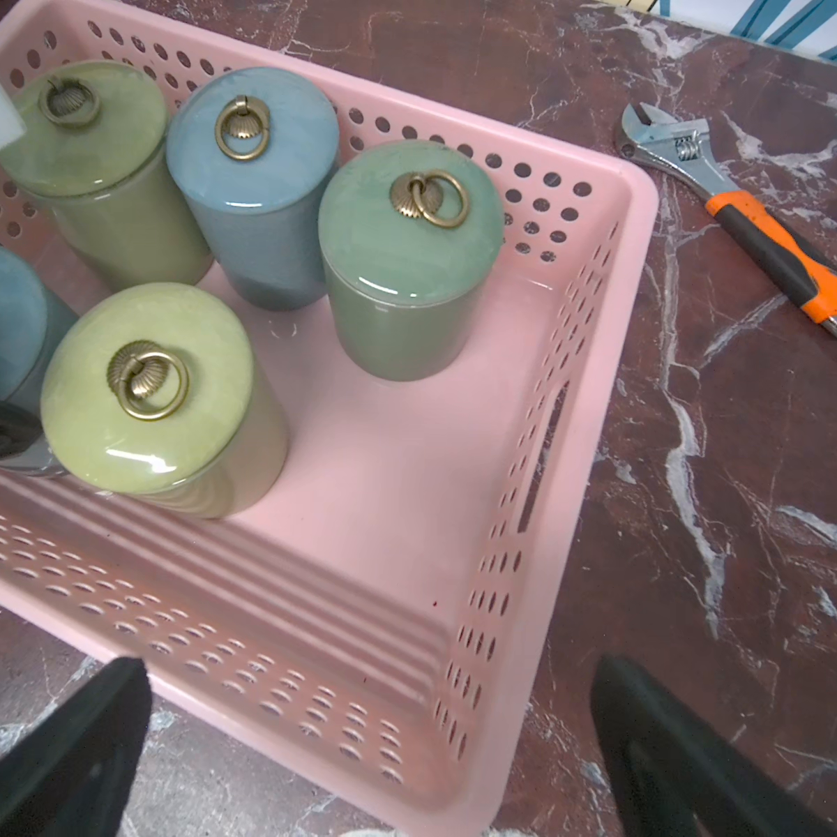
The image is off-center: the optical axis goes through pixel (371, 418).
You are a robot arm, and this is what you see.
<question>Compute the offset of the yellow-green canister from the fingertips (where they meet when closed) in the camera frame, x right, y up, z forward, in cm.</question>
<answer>[-7.8, 5.2, 6.8]</answer>
